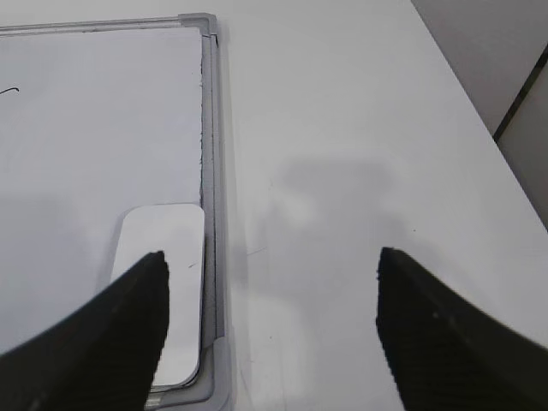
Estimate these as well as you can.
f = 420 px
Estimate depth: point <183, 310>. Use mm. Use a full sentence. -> Measured from the camera, point <183, 310> is 278 mm away.
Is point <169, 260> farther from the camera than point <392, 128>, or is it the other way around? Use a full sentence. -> When point <169, 260> and point <392, 128> are compared by camera distance, the farther is point <392, 128>.
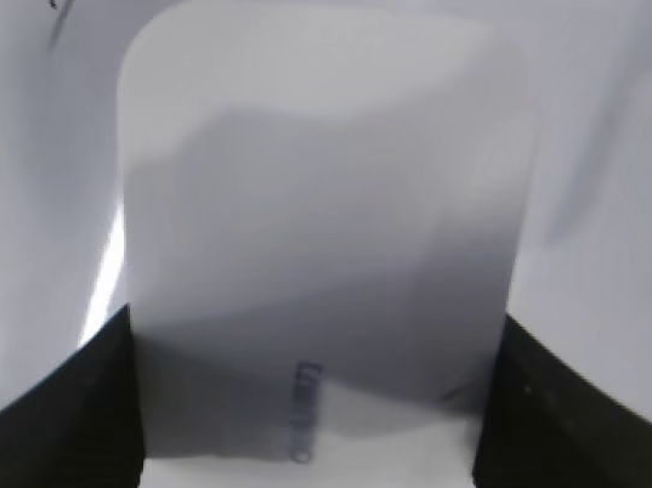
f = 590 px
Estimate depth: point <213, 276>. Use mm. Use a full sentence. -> Measured from the camera, point <213, 276> is 104 mm away.
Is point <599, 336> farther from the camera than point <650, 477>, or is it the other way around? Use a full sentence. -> When point <599, 336> and point <650, 477> are compared by camera distance, the farther is point <599, 336>.
